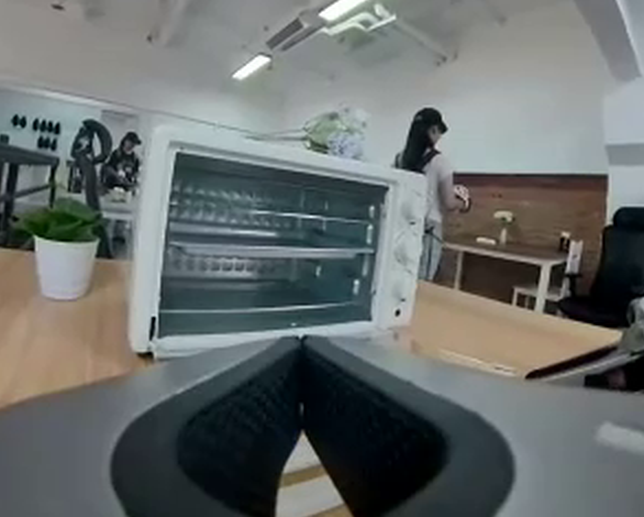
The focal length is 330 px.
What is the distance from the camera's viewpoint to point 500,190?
10.268 feet

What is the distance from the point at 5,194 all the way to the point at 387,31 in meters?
4.090

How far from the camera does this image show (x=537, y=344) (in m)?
0.569

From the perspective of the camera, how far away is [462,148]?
3.403 m

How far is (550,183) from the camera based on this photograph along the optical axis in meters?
2.726

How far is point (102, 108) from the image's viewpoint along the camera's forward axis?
4.428 meters

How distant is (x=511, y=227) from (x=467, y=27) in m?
2.403

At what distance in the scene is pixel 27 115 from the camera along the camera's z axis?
3.857 meters

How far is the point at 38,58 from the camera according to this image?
355.3 centimetres

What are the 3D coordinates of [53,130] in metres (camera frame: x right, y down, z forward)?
(-4.385, -1.859, 4.157)

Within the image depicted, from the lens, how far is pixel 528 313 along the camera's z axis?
0.774 metres

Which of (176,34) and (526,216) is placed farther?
(176,34)

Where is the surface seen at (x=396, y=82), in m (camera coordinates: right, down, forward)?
(1.062, -2.359, 4.041)

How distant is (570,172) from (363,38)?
303.0 centimetres

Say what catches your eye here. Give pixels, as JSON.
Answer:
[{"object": "oven", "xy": [264, 240]}]

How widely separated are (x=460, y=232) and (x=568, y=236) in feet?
3.677

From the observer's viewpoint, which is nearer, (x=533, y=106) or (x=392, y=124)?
(x=533, y=106)

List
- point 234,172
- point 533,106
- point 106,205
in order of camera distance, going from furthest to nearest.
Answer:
point 533,106 → point 106,205 → point 234,172
